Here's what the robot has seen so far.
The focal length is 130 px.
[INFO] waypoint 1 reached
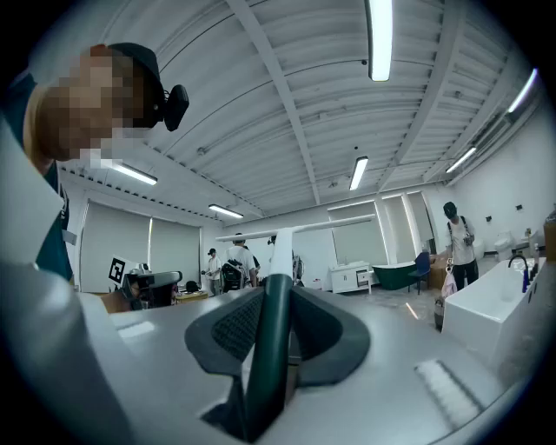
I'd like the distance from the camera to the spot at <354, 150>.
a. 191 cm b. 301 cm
a

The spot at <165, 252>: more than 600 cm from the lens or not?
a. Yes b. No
b

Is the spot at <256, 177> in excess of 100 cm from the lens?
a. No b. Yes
b

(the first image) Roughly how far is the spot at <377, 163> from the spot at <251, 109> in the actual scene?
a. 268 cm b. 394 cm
a

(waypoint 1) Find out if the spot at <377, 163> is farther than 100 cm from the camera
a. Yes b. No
a

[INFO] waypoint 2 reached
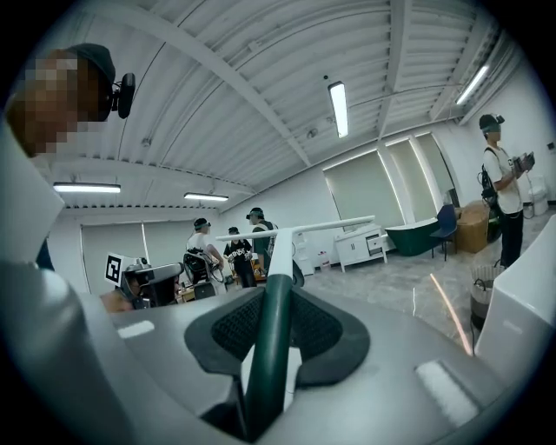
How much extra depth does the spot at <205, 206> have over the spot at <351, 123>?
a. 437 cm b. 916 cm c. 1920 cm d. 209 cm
d

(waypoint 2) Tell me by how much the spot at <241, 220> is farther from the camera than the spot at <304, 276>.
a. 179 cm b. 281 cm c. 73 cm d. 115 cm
d

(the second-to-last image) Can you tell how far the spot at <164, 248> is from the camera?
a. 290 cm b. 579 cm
a

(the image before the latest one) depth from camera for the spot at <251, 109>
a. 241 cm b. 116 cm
b

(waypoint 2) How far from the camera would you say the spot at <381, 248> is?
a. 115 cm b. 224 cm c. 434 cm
b

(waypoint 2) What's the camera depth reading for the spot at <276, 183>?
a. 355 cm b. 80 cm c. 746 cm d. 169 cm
a

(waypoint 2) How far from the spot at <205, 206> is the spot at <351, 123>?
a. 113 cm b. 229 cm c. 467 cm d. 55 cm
c

